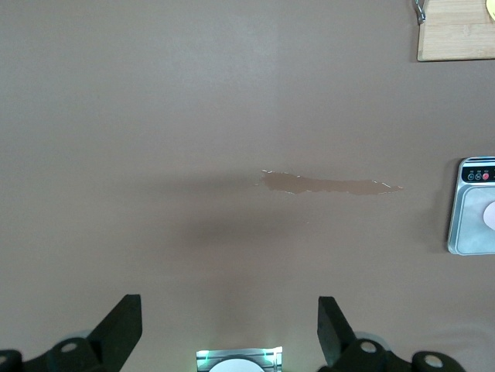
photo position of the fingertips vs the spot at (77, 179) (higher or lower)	Lower.
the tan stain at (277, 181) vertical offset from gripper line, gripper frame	Up: 40 mm.
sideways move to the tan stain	Right: 62 mm.
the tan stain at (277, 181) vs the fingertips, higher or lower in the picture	Higher.
